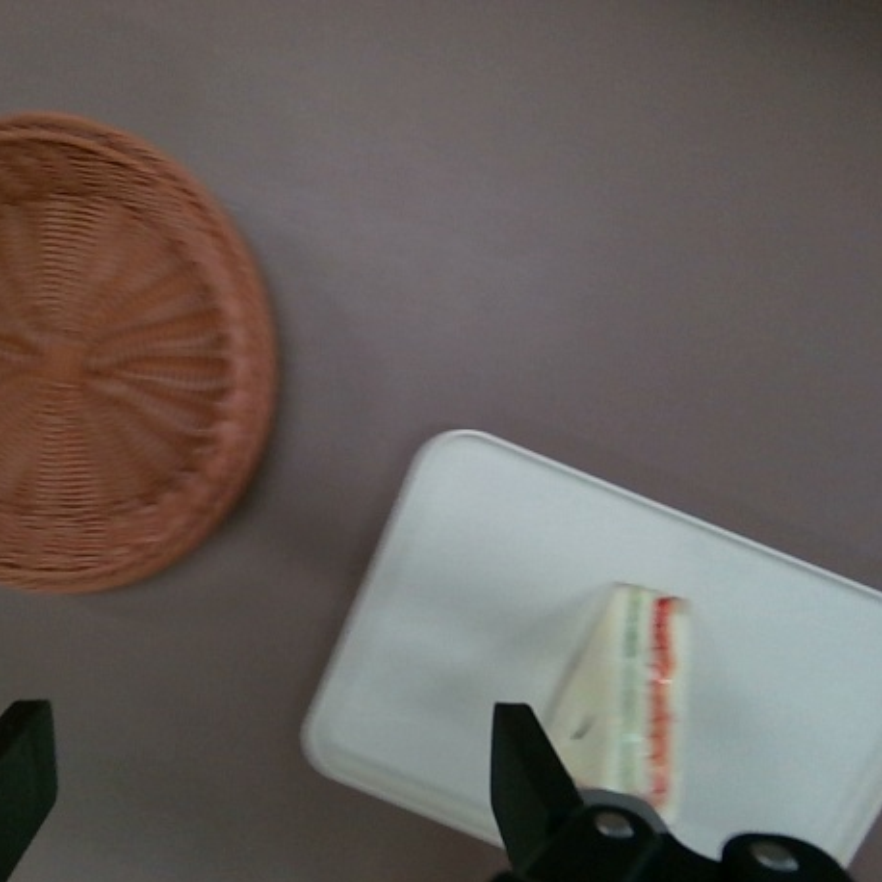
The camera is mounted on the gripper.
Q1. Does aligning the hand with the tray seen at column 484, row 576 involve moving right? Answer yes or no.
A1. yes

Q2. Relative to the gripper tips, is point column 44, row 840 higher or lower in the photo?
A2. In the photo, point column 44, row 840 appears lower than the gripper tips.

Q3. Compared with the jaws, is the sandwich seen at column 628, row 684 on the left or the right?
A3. My answer: right.

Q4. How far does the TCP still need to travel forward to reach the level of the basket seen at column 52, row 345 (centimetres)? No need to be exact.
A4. Estimated 36 centimetres.

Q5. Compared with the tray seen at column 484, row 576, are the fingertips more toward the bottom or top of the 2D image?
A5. The fingertips are nearer the bottom of the 2D image than the tray seen at column 484, row 576.

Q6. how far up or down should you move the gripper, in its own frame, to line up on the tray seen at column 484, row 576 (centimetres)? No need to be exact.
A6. It's 8 centimetres down.

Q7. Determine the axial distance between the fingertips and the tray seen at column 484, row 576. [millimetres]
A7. The tray seen at column 484, row 576: 336 millimetres.

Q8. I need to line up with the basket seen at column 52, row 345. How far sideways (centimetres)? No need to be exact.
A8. Probably 18 centimetres left.

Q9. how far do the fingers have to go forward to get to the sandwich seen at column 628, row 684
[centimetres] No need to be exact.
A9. It's 30 centimetres.

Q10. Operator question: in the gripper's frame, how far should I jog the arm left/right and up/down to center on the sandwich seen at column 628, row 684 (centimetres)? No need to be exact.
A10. Move 20 centimetres right and 13 centimetres down.

